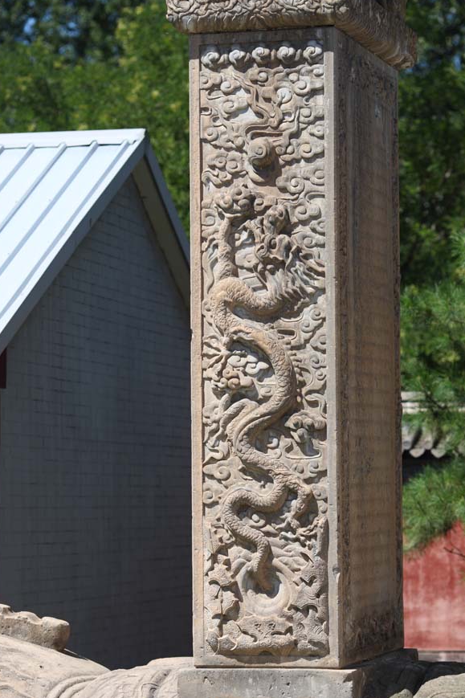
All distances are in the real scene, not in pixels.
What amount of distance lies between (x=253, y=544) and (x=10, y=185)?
415 inches

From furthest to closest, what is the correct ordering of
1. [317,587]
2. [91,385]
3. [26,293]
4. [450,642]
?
[450,642] > [91,385] > [26,293] > [317,587]

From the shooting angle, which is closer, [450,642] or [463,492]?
[463,492]

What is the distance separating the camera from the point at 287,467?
11998mm

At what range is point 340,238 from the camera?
12151 mm

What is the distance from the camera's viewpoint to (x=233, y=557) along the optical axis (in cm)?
1209

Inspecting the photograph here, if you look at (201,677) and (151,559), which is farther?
(151,559)

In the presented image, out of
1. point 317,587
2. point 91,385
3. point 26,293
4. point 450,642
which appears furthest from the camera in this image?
point 450,642

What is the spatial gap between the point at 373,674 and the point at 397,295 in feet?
7.69

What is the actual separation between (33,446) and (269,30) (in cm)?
879

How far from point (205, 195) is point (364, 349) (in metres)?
1.02

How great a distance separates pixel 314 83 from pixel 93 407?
420 inches

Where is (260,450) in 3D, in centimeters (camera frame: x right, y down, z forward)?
(12, 43, 1212)

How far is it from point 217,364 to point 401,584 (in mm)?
2018

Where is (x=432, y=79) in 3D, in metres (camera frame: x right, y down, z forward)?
(3.04, -4.10, 43.11)

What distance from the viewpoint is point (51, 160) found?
74.7 ft

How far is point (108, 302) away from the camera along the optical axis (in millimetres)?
23377

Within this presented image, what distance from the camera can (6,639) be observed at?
13377 mm

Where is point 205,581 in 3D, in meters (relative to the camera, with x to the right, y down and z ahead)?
(-0.11, 1.00, 12.16)

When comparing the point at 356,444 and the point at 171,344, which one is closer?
the point at 356,444

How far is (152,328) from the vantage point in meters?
25.1

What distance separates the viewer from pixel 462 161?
43.2 metres

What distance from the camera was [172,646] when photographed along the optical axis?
25.3 metres
